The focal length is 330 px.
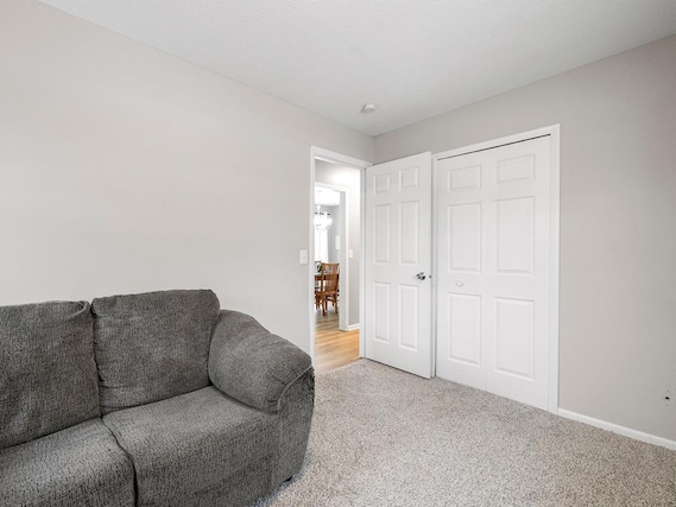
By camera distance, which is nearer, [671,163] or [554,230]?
[671,163]

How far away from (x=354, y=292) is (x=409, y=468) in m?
3.21

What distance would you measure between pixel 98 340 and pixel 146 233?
72cm

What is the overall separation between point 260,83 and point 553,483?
308 cm

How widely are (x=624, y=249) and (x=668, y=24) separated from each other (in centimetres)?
129

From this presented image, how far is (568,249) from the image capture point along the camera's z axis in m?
2.33

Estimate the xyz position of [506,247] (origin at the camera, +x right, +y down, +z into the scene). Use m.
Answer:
(1.34, -0.05, 2.62)

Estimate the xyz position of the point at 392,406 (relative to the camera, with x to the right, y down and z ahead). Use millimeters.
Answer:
(405, 1141, 2443)

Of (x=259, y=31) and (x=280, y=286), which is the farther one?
(x=280, y=286)

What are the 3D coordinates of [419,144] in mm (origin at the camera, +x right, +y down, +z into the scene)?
(796, -1064, 3201)

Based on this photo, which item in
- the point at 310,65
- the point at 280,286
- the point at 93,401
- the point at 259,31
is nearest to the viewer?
the point at 93,401

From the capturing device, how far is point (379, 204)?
3.42 metres

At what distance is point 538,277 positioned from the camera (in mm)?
2460

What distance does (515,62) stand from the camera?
7.28 ft

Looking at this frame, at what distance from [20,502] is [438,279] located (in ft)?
9.42

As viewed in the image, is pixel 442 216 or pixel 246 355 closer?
pixel 246 355

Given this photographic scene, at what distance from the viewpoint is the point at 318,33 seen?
1.94 m

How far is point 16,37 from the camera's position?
1.64 m

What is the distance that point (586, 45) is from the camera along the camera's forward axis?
2.05 meters

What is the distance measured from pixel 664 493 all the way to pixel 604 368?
751mm

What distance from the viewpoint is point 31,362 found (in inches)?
53.2

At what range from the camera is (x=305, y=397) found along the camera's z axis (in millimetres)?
1602

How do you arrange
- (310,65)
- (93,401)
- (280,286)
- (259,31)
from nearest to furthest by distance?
1. (93,401)
2. (259,31)
3. (310,65)
4. (280,286)
